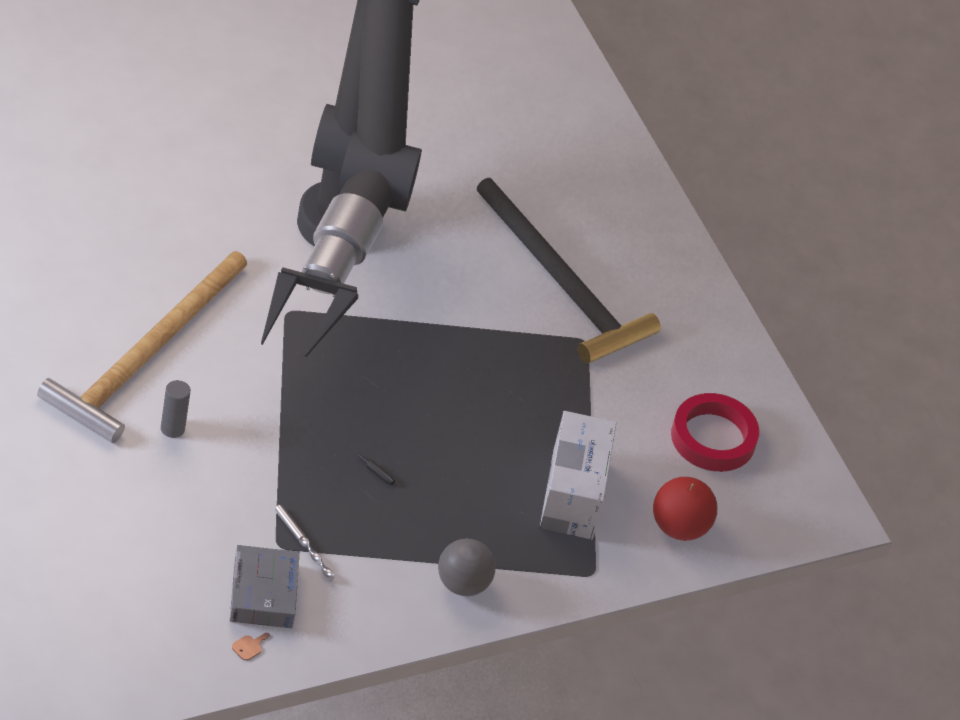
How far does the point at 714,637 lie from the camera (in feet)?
17.865

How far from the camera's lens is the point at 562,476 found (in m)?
4.335

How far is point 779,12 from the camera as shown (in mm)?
6366

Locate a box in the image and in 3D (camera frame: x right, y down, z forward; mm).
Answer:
(264, 586), at (-246, 259, 4223)

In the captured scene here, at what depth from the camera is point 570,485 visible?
4327mm

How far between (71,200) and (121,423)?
38.5 cm

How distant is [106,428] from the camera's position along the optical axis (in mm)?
4346

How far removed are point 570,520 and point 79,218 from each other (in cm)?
74.4

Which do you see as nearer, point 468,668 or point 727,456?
point 727,456

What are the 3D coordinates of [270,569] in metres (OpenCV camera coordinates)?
(-0.240, 0.240, 4.240)

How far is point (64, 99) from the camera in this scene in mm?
4722

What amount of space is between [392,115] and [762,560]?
2.266 feet

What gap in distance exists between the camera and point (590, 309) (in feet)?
15.059

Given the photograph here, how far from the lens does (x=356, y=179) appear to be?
14.515ft

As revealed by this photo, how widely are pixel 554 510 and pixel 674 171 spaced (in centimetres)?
180.9

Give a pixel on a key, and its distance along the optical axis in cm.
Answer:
(248, 646), 419.4 cm

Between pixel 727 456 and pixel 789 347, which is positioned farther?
pixel 789 347

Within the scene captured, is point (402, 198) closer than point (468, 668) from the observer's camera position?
Yes

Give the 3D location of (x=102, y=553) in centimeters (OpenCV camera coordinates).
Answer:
(-43.4, 22.3, 425.3)
